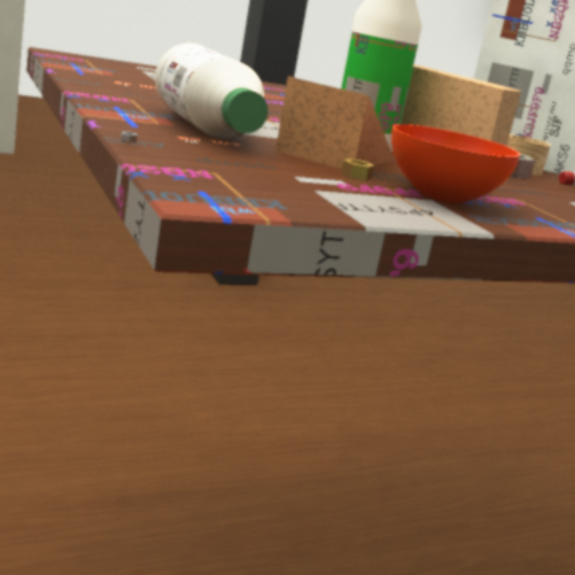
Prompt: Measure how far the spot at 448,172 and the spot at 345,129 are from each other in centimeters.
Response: 9.7

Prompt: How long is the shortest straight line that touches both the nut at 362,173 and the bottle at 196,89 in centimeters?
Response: 6.2

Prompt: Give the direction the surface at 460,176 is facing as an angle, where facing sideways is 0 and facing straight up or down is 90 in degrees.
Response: 27

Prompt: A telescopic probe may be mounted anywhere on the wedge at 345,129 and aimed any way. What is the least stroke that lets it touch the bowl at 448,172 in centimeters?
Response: 2.4

